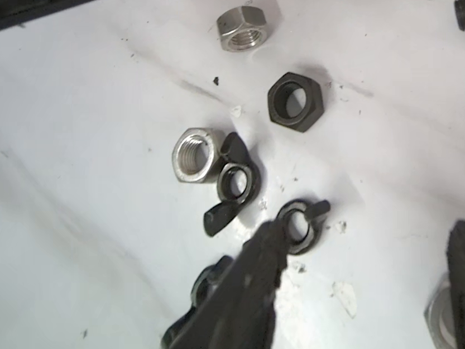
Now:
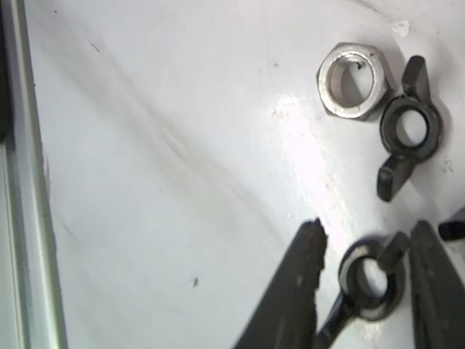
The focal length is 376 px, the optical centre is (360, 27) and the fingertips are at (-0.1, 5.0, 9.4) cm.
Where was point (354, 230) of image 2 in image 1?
[202, 262]
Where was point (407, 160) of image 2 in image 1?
[226, 206]
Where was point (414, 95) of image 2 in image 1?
[231, 159]
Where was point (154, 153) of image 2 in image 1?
[53, 235]
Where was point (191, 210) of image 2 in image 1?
[83, 276]
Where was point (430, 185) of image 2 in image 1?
[251, 220]
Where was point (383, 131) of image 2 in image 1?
[219, 187]
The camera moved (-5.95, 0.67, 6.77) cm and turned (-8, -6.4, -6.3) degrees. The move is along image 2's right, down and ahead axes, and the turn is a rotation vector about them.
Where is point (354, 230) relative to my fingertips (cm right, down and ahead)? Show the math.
Match in image 1: (202, 262)
Lens distortion: small
Corrected for the turn = (202, 262) rotated by (8, 6.4, 6.3) degrees = (239, 173)
Shift in x = 239 − 354 = -115 px
Pixels from centre = 239 − 360 = -121 px
Depth = (focal length × move right − pixels from centre × move ahead) / shift = (376 × (-5.95) − (-121) × 6.77) / (-115) = (-2237.2 − (-819.17)) / (-115) = -1418.03 / (-115) = 12.3 cm
Right of the camera ≈ -0.2 cm
Down from the camera ≈ 6.2 cm
From the fingertips = (right, down, depth) − fingertips = (-0.2, 6.2, 12.3) − (-0.1, 5.0, 9.4) = (-0.1, 1.2, 2.9) cm
Between the fingers? no
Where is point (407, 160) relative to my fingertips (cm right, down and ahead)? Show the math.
Match in image 1: (226, 206)
Lens distortion: small
Corrected for the turn = (226, 206) rotated by (8, 6.4, 6.3) degrees = (263, 129)
Shift in x = 263 − 407 = -144 px
Pixels from centre = 263 − 360 = -97 px
Depth = (focal length × move right − pixels from centre × move ahead) / shift = (376 × (-5.95) − (-97) × 6.77) / (-144) = (-2237.2 − (-656.69)) / (-144) = -1580.51 / (-144) = 11.0 cm
Right of the camera ≈ 1.4 cm
Down from the camera ≈ 3.7 cm
From the fingertips = (right, down, depth) − fingertips = (1.4, 3.7, 11.0) − (-0.1, 5.0, 9.4) = (1.5, -1.3, 1.6) cm
Between the fingers? no
